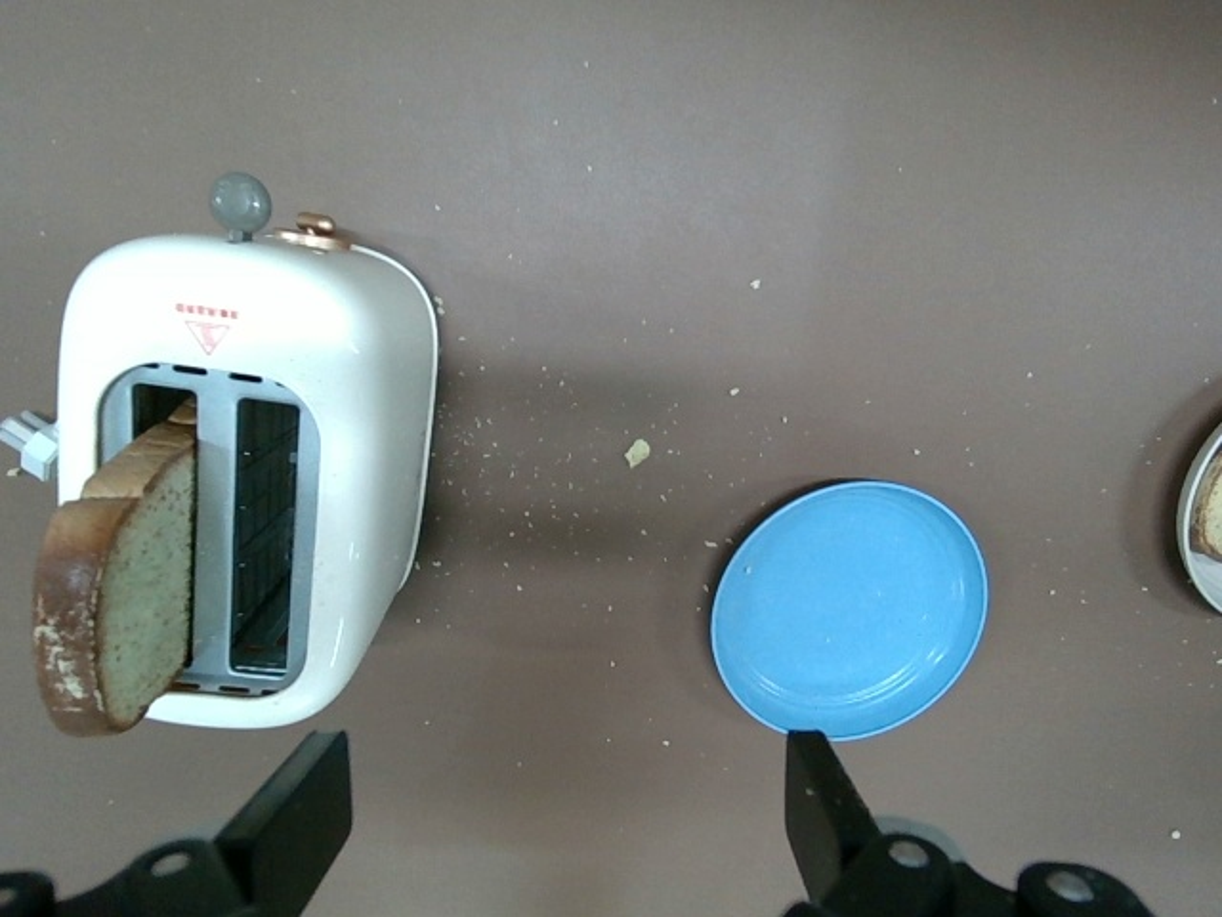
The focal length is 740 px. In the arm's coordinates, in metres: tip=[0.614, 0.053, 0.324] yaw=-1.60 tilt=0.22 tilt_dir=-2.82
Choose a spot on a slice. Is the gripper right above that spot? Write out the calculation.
Slice: at (111, 577)
Spot straight below the gripper: (561, 416)
Gap right in the picture ≈ -0.158 m
Gap up in the picture ≈ -0.001 m
Picture right, in the arm's axes = (cos(yaw), sin(yaw)) = (cos(-1.60), sin(-1.60)) = (-0.029, -1.000)
Picture up, in the arm's axes = (-sin(yaw), cos(yaw)) = (1.000, -0.029)
Move = gap right * picture right + gap up * picture up = -0.158 * (-0.029, -1.000) + (-0.001) * (1.000, -0.029) = (0.004, 0.158) m
Goal = tip + move = (0.614, 0.053) + (0.004, 0.158) = (0.618, 0.211) m
Length of the move = sqrt(0.004^2 + 0.158^2) = 0.158 m
Lined up (within 0.02 m)? 0.158 >= 0.02, so no
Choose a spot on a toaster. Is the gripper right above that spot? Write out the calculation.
Toaster: at (294, 333)
Spot straight below the gripper: (561, 416)
Gap right in the picture ≈ -0.106 m
Gap up in the picture ≈ 0.075 m
Picture right, in the arm's axes = (cos(yaw), sin(yaw)) = (cos(-1.60), sin(-1.60)) = (-0.029, -1.000)
Picture up, in the arm's axes = (-sin(yaw), cos(yaw)) = (1.000, -0.029)
Move = gap right * picture right + gap up * picture up = -0.106 * (-0.029, -1.000) + 0.075 * (1.000, -0.029) = (0.078, 0.104) m
Goal = tip + move = (0.614, 0.053) + (0.078, 0.104) = (0.692, 0.157) m
Length of the move = sqrt(0.078^2 + 0.104^2) = 0.130 m
Lined up (within 0.02 m)? 0.130 >= 0.02, so no
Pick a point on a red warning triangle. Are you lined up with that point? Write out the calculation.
Red warning triangle: at (210, 333)
Spot straight below the gripper: (561, 416)
Gap right in the picture ≈ -0.138 m
Gap up in the picture ≈ 0.076 m
Picture right, in the arm's axes = (cos(yaw), sin(yaw)) = (cos(-1.60), sin(-1.60)) = (-0.029, -1.000)
Picture up, in the arm's axes = (-sin(yaw), cos(yaw)) = (1.000, -0.029)
Move = gap right * picture right + gap up * picture up = -0.138 * (-0.029, -1.000) + 0.076 * (1.000, -0.029) = (0.080, 0.136) m
Goal = tip + move = (0.614, 0.053) + (0.080, 0.136) = (0.694, 0.189) m
Length of the move = sqrt(0.080^2 + 0.136^2) = 0.158 m
Lined up (within 0.02 m)? 0.158 >= 0.02, so no
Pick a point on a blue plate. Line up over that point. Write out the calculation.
Blue plate: at (850, 602)
Spot straight below the gripper: (561, 416)
Gap right in the picture ≈ 0.200 m
Gap up in the picture ≈ -0.142 m
Picture right, in the arm's axes = (cos(yaw), sin(yaw)) = (cos(-1.60), sin(-1.60)) = (-0.029, -1.000)
Picture up, in the arm's axes = (-sin(yaw), cos(yaw)) = (1.000, -0.029)
Move = gap right * picture right + gap up * picture up = 0.200 * (-0.029, -1.000) + (-0.142) * (1.000, -0.029) = (-0.148, -0.196) m
Goal = tip + move = (0.614, 0.053) + (-0.148, -0.196) = (0.466, -0.143) m
Length of the move = sqrt((-0.148)^2 + (-0.196)^2) = 0.246 m
Lined up before moving (within 0.02 m)? 0.246 >= 0.02, so no
